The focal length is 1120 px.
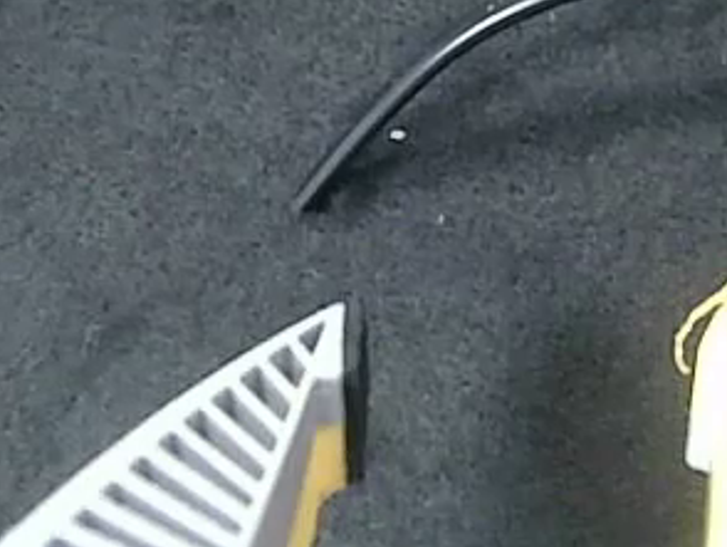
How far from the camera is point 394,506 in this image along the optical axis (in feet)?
0.497

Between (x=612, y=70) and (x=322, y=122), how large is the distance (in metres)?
0.042

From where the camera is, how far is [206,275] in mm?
163

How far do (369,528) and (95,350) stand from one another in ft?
0.154

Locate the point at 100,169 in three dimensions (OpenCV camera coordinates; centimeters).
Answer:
(-3.9, -1.6, 17.0)

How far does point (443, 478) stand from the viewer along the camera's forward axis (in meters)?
0.150

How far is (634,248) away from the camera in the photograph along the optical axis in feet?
0.488

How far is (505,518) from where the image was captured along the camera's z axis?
148 millimetres

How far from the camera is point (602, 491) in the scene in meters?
0.145

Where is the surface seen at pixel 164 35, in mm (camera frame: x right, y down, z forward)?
(-30, -36, 171)

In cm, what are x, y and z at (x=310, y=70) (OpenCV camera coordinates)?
(-0.8, -3.0, 16.4)

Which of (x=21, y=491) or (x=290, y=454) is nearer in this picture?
(x=290, y=454)

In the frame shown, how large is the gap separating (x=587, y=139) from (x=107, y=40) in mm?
75

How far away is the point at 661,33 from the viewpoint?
0.498ft

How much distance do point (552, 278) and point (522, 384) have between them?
0.048ft

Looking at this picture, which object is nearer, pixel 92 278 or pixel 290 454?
pixel 290 454

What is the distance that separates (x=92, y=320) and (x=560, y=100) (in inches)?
2.91

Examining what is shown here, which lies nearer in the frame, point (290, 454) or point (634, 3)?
point (290, 454)

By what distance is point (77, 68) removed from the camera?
0.569 feet

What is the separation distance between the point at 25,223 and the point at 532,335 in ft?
0.254

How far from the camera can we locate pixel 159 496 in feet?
0.333
